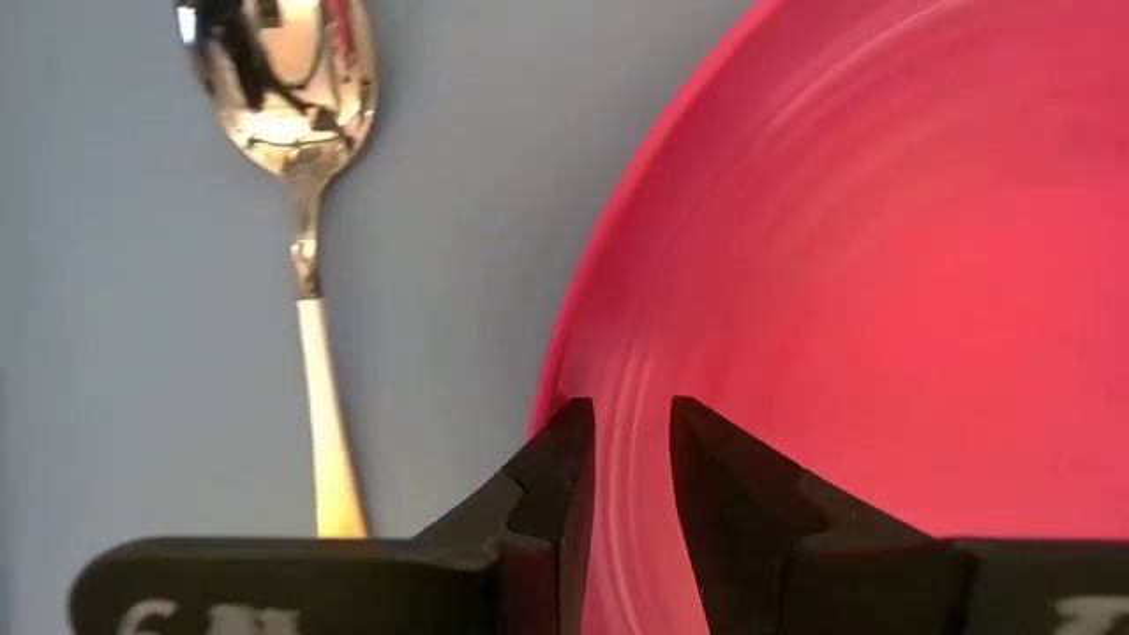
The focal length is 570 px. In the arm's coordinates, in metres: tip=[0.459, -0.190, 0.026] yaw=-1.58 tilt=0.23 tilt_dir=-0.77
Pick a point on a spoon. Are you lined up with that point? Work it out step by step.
Spoon: at (279, 52)
Going straight down, the gripper lands at: (603, 395)
Gap right in the image ≈ -0.065 m
Gap up in the image ≈ 0.072 m
Image right, in the arm's axes = (cos(yaw), sin(yaw)) = (cos(-1.58), sin(-1.58)) = (-0.009, -1.000)
Image up, in the arm's axes = (-sin(yaw), cos(yaw)) = (1.000, -0.009)
Move = gap right × image right + gap up × image up = -0.065 × (-0.009, -1.000) + 0.072 × (1.000, -0.009) = (0.073, 0.064) m
New position = tip + move = (0.459, -0.190) + (0.073, 0.064) = (0.532, -0.126) m
Length of the move = √(0.073² + 0.064²) = 0.097 m
Lined up (within 0.02 m)? 0.097 ≥ 0.02, so no
